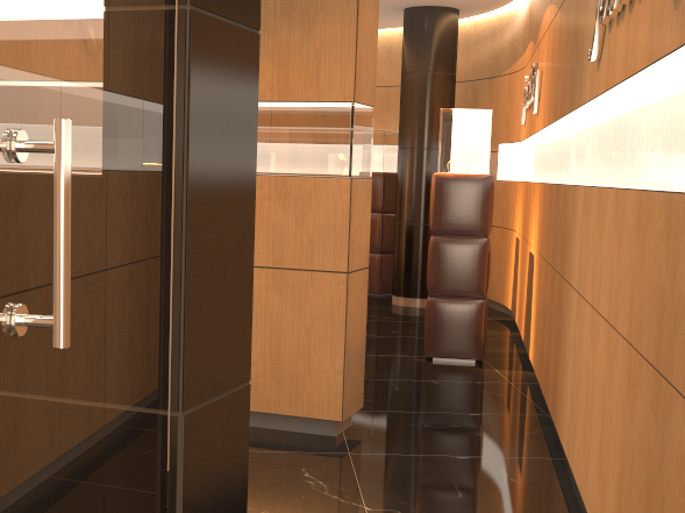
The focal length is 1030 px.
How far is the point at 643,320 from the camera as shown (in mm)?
3270

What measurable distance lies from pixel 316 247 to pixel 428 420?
1367mm

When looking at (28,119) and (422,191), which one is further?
(422,191)

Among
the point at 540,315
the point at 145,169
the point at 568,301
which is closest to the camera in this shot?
the point at 145,169

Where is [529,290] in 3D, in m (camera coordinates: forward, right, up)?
(8.35, 1.50, -0.27)

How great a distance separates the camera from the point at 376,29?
5864 millimetres

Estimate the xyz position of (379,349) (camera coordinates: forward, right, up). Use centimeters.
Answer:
(874, 31, -79)

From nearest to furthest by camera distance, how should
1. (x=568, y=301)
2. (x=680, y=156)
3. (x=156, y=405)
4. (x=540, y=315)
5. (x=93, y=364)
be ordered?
(x=93, y=364)
(x=156, y=405)
(x=680, y=156)
(x=568, y=301)
(x=540, y=315)

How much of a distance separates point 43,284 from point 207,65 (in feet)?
2.93

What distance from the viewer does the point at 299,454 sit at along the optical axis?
212 inches

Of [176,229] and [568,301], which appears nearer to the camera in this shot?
[176,229]

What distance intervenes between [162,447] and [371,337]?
718cm

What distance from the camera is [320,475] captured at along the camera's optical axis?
16.5 ft

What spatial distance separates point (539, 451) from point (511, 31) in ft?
22.0

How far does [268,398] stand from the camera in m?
5.82

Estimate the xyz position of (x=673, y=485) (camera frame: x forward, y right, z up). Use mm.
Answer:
(2707, 860, -596)

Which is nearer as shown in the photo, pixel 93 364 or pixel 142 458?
pixel 93 364

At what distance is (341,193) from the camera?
5.61 m

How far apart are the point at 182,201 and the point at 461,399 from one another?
16.2ft

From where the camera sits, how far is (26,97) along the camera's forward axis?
144 cm

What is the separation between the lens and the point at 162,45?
6.83ft

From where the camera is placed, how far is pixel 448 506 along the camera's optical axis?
4.63m

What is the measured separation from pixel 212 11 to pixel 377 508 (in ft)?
9.34
